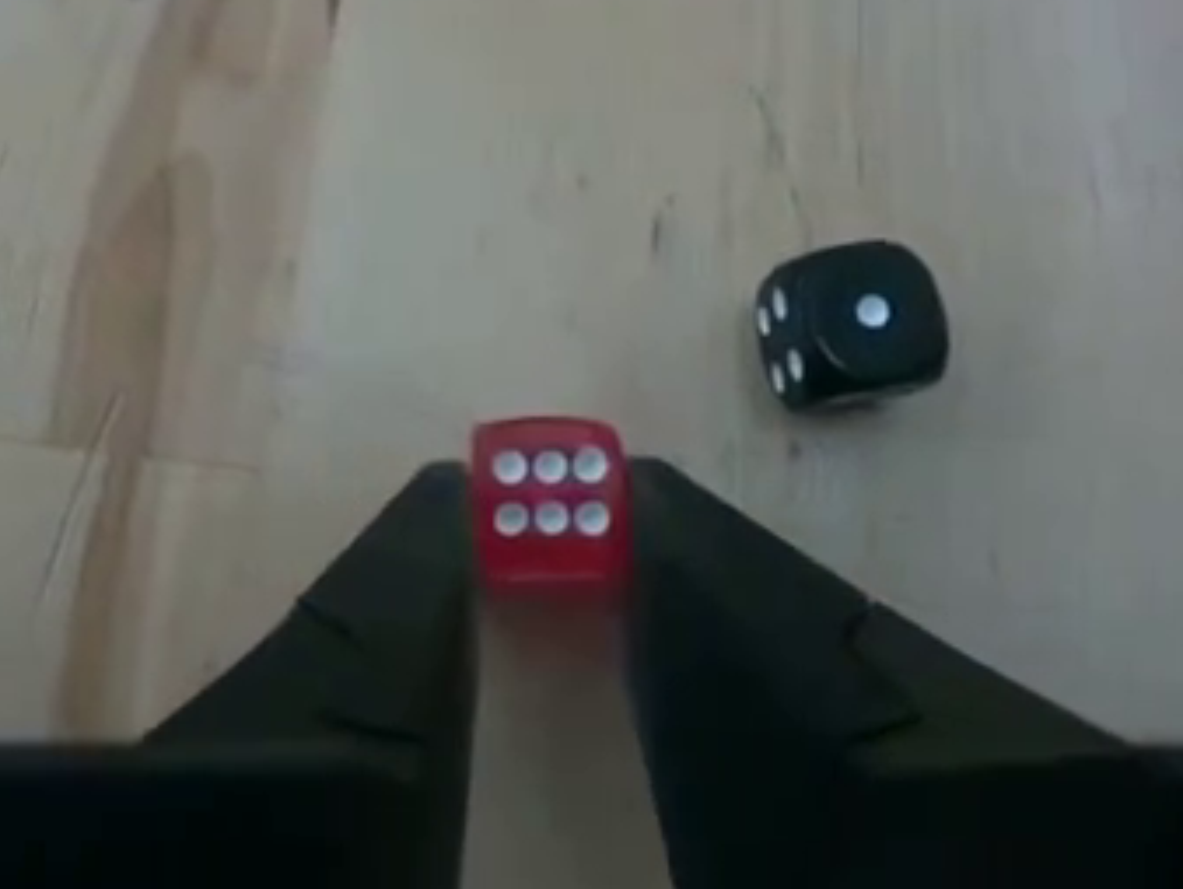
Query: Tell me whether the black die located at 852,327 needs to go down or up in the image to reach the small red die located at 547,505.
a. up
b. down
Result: b
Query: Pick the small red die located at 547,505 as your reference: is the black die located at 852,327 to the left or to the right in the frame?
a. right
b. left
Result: a
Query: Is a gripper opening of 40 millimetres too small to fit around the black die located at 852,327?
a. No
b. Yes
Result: a
